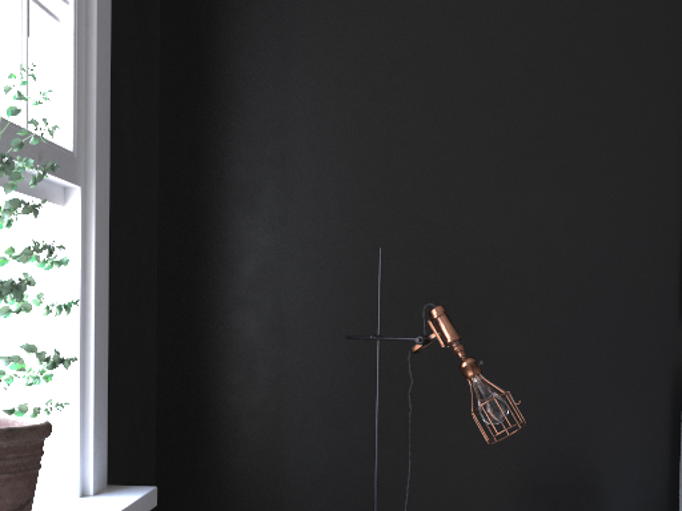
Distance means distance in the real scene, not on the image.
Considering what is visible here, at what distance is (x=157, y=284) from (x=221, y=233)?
37cm

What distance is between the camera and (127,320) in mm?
4789

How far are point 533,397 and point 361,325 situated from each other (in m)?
0.83

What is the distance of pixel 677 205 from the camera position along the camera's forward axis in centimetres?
524

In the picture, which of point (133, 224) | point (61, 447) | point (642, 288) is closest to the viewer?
point (61, 447)

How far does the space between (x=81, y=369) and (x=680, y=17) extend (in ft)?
10.1

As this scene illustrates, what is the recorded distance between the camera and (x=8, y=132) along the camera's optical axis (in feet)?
10.1

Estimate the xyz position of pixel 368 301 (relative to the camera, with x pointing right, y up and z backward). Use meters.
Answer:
(0.12, -0.21, -5.30)

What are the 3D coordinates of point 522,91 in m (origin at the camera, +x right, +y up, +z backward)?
(0.79, 0.71, -5.30)

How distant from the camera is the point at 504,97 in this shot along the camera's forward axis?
17.4ft

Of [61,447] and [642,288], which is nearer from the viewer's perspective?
[61,447]

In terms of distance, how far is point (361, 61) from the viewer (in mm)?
5354

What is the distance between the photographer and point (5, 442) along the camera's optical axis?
97.4 inches

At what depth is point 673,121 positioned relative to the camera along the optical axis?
5257mm

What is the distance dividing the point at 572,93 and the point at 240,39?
1.48m

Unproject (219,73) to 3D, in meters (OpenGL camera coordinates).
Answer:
(-0.55, 0.81, -5.39)

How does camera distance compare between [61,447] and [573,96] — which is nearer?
[61,447]

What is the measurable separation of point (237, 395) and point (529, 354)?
4.32ft

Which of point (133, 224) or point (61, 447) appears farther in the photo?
point (133, 224)

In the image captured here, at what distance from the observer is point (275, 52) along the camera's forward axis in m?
5.38

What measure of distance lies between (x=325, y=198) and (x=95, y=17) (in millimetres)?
1739

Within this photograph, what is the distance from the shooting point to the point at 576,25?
5.30 metres

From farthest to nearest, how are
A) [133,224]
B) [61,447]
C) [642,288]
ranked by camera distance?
[642,288]
[133,224]
[61,447]
